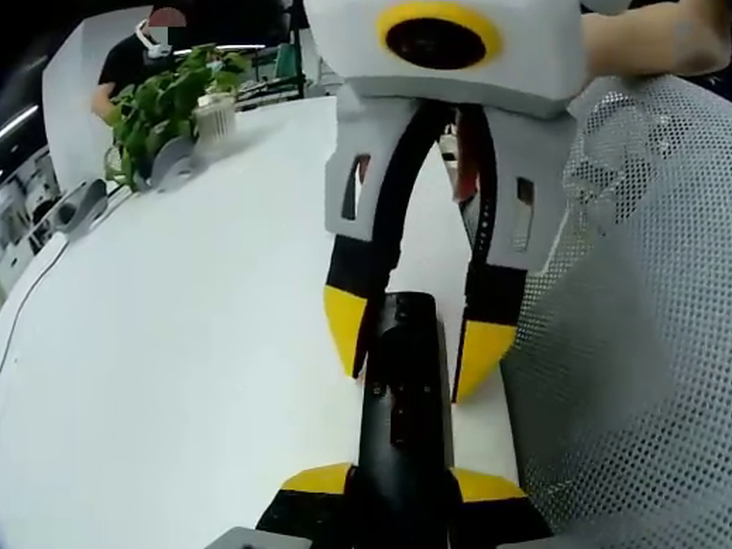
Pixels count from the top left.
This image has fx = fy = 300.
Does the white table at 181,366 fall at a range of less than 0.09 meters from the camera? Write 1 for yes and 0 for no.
0
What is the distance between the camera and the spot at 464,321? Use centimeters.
11.5 centimeters.
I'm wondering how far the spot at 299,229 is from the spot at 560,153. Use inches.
9.1 inches.
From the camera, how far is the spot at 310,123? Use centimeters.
70.0 centimeters.
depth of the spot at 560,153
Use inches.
3.1 inches.
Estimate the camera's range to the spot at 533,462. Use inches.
4.1 inches.
